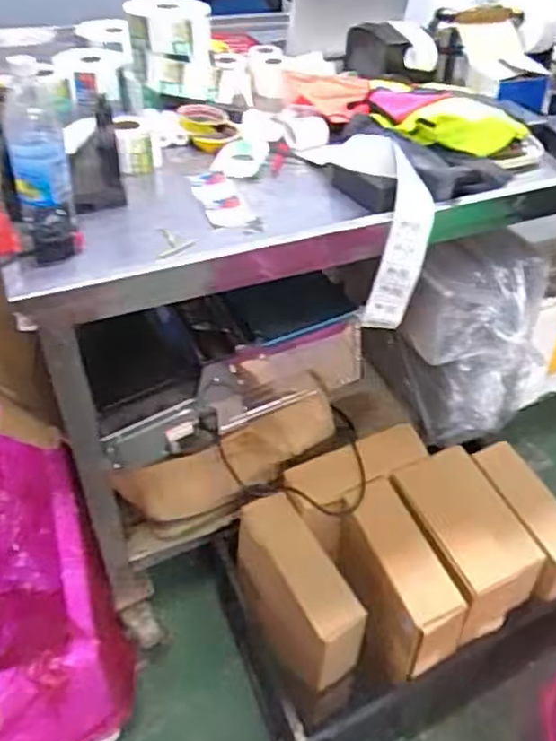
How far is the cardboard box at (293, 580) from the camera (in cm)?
110.2
